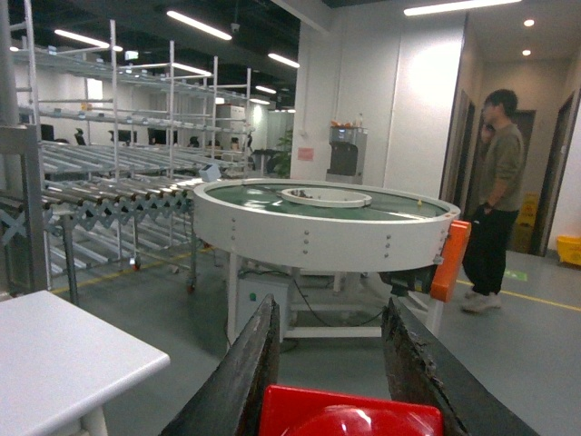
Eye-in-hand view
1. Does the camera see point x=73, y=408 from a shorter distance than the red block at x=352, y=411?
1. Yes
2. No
2. No
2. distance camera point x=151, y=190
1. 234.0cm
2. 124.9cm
1. 234.0cm
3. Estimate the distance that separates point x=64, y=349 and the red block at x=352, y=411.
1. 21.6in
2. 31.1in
2. 31.1in
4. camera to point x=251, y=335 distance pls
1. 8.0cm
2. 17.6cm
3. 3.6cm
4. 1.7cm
1. 8.0cm
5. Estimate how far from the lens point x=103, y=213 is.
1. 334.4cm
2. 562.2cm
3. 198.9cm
3. 198.9cm
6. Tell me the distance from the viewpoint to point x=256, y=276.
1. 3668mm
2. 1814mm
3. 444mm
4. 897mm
2. 1814mm
